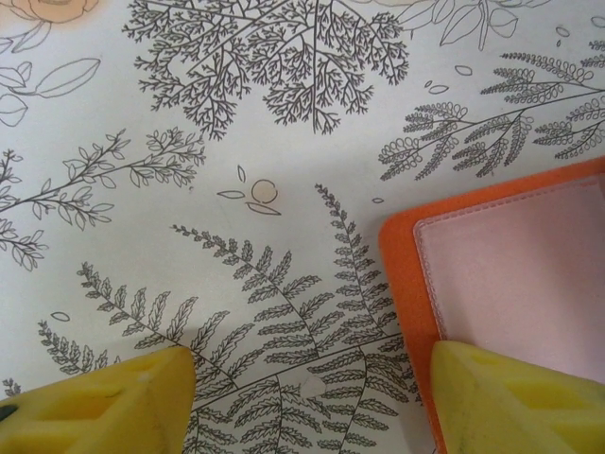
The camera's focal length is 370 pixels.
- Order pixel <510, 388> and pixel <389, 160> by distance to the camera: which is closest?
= pixel <510, 388>
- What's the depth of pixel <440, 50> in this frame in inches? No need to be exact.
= 4
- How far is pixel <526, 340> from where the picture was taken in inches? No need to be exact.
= 4
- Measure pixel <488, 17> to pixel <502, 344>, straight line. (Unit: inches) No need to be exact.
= 4
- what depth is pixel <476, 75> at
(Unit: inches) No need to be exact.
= 4
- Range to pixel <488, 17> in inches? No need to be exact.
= 5
